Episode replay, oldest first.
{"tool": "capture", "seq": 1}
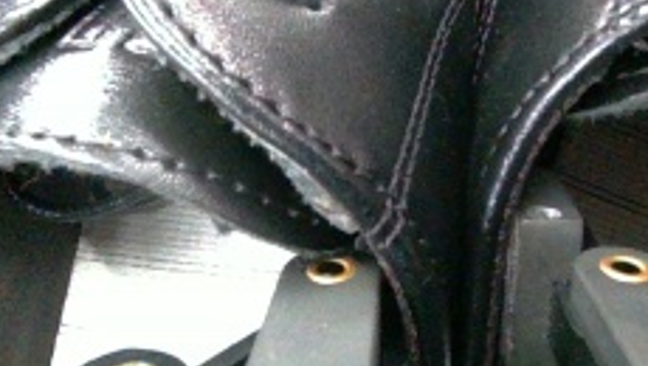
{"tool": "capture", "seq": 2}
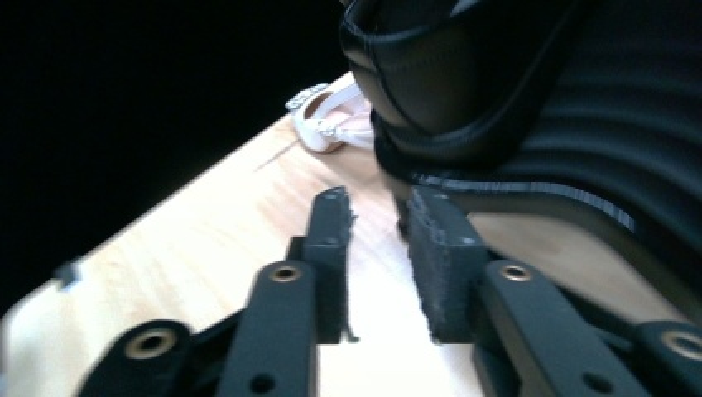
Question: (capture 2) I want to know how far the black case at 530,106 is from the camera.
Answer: 173 millimetres

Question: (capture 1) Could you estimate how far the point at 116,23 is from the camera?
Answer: 76 millimetres

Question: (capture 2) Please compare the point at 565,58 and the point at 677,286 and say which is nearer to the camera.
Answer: The point at 677,286

